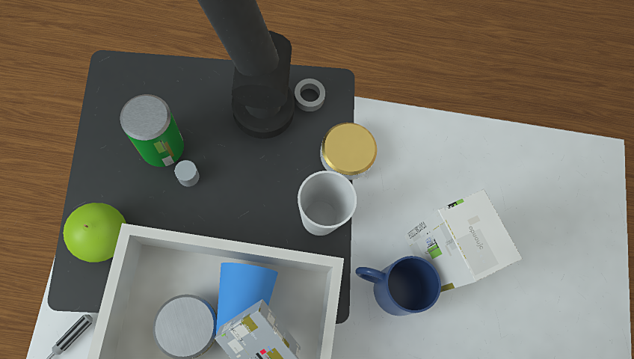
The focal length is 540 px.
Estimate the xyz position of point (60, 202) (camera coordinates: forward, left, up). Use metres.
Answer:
(1.610, 0.758, -0.067)

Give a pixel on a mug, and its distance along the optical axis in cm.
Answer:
(404, 286), 80.2 cm

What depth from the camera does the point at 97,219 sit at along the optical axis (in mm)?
724

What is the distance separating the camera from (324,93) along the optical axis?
86.4 cm

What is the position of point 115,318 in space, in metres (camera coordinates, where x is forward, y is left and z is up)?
(0.718, 0.266, -0.183)

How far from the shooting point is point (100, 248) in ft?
2.375

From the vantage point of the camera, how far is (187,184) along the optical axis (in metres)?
0.810

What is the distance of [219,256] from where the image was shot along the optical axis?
31.17 inches

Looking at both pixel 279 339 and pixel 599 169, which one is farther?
pixel 599 169

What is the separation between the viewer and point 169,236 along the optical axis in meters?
0.724

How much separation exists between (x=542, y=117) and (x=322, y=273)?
4.300ft

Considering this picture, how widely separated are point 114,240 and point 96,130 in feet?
0.653

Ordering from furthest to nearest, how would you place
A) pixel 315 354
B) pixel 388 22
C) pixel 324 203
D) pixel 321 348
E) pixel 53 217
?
pixel 388 22
pixel 53 217
pixel 324 203
pixel 315 354
pixel 321 348

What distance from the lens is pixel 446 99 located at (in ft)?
5.941

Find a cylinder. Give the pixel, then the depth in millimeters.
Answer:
[187, 173], 795 millimeters

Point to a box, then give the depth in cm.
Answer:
[464, 241], 65.2 cm

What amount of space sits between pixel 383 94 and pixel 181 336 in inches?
49.00

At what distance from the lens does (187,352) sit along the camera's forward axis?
0.719 meters

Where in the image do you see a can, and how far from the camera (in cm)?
[348, 150], 82.2 cm

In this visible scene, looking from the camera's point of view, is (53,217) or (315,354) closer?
(315,354)

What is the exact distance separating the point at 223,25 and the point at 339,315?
43.5 cm
